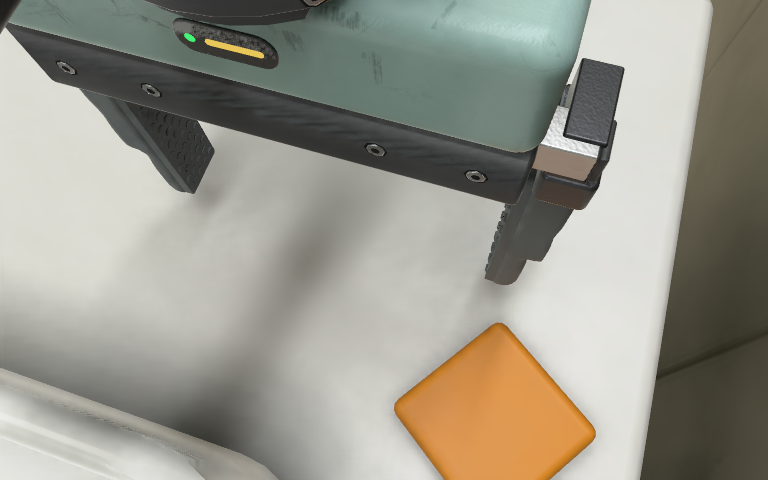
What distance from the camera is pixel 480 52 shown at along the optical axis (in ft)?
0.276

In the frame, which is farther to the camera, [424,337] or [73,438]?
[424,337]

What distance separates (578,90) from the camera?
0.122 metres

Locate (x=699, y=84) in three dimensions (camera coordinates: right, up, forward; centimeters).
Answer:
(14.0, 6.9, 26.5)

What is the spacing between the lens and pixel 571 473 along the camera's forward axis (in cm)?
20.5

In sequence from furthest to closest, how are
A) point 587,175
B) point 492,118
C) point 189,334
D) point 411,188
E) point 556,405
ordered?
point 411,188 > point 189,334 > point 556,405 > point 587,175 > point 492,118

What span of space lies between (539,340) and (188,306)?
13.5cm

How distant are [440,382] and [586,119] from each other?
120 millimetres

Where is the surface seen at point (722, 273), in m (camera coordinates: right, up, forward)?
(0.233, -0.023, 0.411)

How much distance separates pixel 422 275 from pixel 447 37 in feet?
0.510

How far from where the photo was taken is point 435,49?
86 mm

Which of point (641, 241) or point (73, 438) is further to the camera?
point (641, 241)

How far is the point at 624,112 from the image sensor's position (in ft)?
0.848

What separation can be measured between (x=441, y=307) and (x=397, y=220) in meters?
0.040

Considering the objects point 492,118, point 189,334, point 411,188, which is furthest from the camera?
point 411,188

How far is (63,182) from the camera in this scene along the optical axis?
0.255 meters

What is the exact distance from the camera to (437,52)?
0.086 meters

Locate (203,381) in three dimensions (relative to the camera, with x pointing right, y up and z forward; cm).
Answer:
(-6.7, -5.2, 22.1)

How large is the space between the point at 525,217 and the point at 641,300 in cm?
10.0

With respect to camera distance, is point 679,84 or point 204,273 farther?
point 679,84

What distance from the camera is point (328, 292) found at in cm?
23.2

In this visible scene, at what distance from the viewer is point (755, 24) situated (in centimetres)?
48.4

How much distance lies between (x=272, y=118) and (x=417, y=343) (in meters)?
0.125
